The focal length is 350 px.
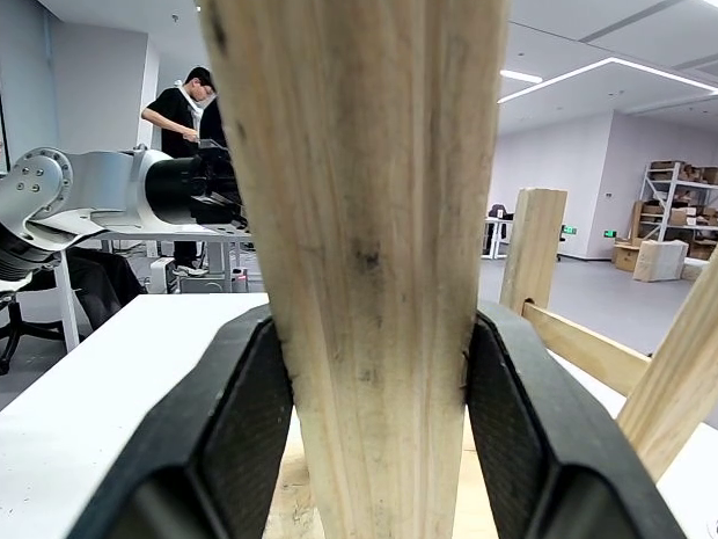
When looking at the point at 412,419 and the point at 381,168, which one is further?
the point at 412,419

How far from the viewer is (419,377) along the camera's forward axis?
0.077 metres

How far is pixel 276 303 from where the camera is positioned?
7.2cm

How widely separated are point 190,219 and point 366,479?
245mm

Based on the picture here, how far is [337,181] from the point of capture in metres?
0.062

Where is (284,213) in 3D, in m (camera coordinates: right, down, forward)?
(-0.013, -0.010, 0.065)

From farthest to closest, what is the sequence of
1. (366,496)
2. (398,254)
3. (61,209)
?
(61,209) → (366,496) → (398,254)

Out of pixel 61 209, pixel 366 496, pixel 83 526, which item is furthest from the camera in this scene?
pixel 61 209

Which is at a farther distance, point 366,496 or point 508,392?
point 366,496

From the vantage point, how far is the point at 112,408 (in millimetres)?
362

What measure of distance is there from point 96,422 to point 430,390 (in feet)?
1.282

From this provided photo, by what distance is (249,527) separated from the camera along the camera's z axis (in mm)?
63

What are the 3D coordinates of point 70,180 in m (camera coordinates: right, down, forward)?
(-0.211, -0.065, 0.268)

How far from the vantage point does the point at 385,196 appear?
0.063 meters

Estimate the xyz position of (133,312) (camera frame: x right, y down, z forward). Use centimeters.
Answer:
(-38.3, 7.4, 61.2)

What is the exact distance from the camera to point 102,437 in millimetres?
321

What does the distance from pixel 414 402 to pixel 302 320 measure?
0.033m

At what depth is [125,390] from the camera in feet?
1.286

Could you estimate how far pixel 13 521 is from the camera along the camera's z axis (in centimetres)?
23.4

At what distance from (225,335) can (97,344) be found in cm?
53.5

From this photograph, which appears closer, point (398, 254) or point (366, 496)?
point (398, 254)

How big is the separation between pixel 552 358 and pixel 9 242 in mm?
367

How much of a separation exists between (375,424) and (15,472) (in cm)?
35.4
